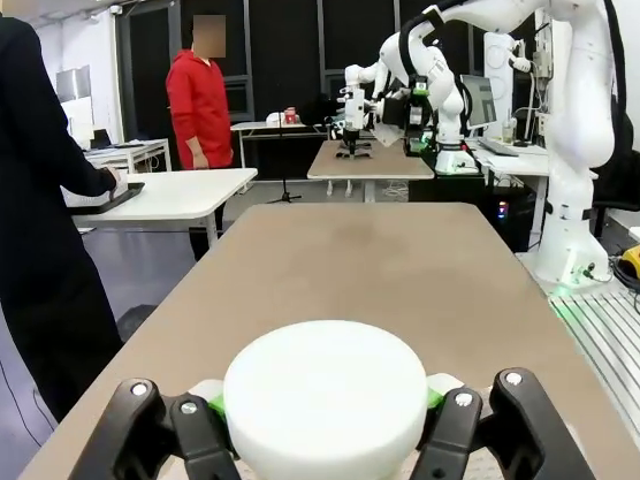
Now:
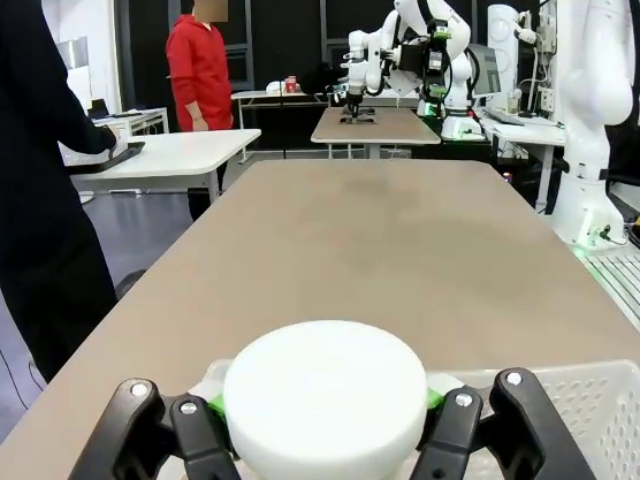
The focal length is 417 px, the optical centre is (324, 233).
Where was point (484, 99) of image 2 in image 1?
[480, 129]
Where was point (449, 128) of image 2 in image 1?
[443, 162]
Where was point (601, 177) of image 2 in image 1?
[584, 217]
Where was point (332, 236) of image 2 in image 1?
[316, 288]
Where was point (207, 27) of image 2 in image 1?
[206, 62]
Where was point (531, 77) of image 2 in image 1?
[527, 105]
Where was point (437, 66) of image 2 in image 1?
[418, 120]
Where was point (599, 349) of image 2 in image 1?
[557, 401]
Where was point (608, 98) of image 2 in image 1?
[590, 141]
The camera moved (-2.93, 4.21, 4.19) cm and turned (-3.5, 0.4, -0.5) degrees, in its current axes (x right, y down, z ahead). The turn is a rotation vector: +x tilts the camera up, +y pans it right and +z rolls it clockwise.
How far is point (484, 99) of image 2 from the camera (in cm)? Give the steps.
Same point in image 1: (480, 129)
Lens distortion: too large to triangulate
Depth ~ 278.9 cm
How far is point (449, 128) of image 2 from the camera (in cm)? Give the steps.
Same point in image 1: (443, 162)
Lens distortion: small
With the camera's turn undone = (443, 162) rotated by (3.5, -0.4, 0.5) degrees = (442, 137)
Disparity in y = 137 - 128 = 9 px, too small to triangulate
Depth ~ 189.9 cm
